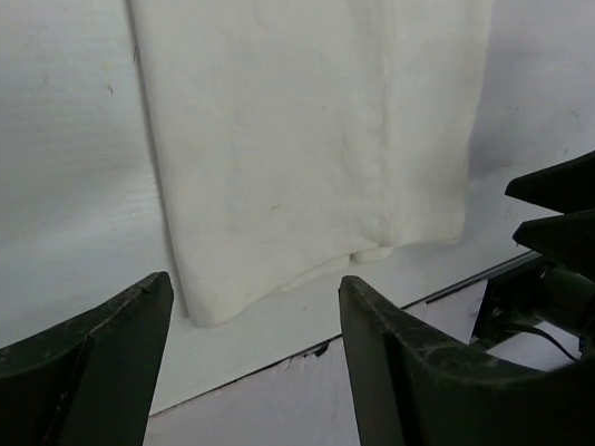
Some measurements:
(1) Not the pixel distance, the real one: how far is pixel column 412, row 292 from pixel column 8, row 76? Reply in plain English.
Solution: Just about 12.8 inches.
(2) What distance is pixel column 316, row 9 from the camera at? Reply in plain English.
Solution: Approximately 8.9 inches.
(3) Which has more distance from the camera: pixel column 177, row 138 or pixel column 412, row 292? Reply in plain English.
Solution: Pixel column 412, row 292 lies farther out.
(4) Is pixel column 496, row 279 or is pixel column 8, row 76 the farther one from the camera? Reply in plain English.
Solution: Pixel column 496, row 279 is deeper.
(5) How much more distant from the viewpoint is pixel column 518, row 38 than pixel column 79, row 84? Reply in plain English.
Solution: The gap is 6.7 inches.
(6) How far from pixel column 79, row 84 is pixel column 518, row 38? Reply in plain English.
Solution: About 12.5 inches apart.
